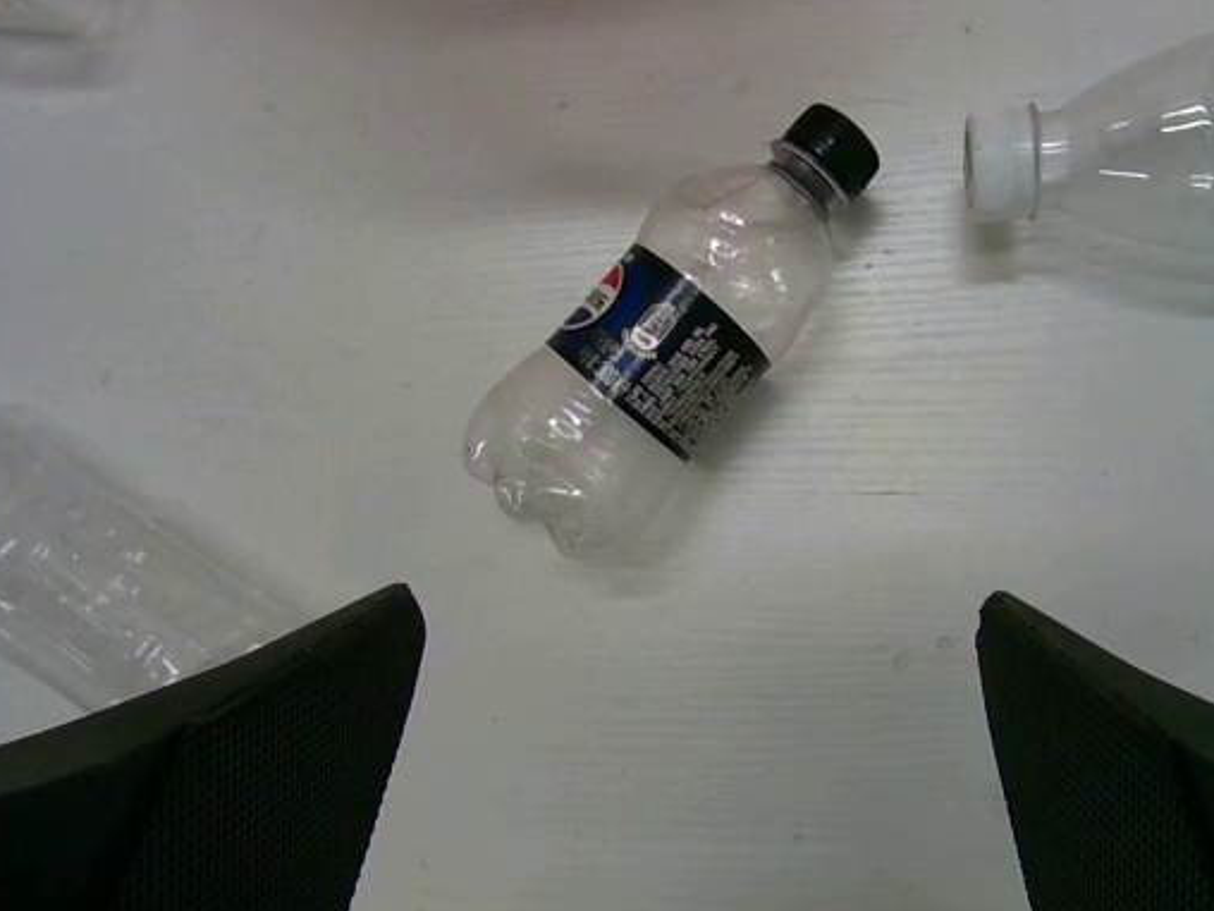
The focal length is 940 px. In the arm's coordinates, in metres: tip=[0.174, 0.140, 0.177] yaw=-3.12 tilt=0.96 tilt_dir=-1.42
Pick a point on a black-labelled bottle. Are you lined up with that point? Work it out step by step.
Black-labelled bottle: at (584, 436)
Spot straight below the gripper: (806, 587)
Offset right in the image ≈ -0.058 m
Offset up in the image ≈ 0.044 m
Image right, in the arm's axes = (cos(yaw), sin(yaw)) = (cos(-3.12), sin(-3.12)) = (-1.000, -0.022)
Image up, in the arm's axes = (-sin(yaw), cos(yaw)) = (0.022, -1.000)
Move = offset right * image right + offset up * image up = -0.058 * (-1.000, -0.022) + 0.044 * (0.022, -1.000) = (0.059, -0.043) m
New position = tip + move = (0.174, 0.140) + (0.059, -0.043) = (0.233, 0.097) m
Length of the move = sqrt(0.059^2 + (-0.043)^2) = 0.073 m
Lined up (within 0.02 m)? 0.073 >= 0.02, so no
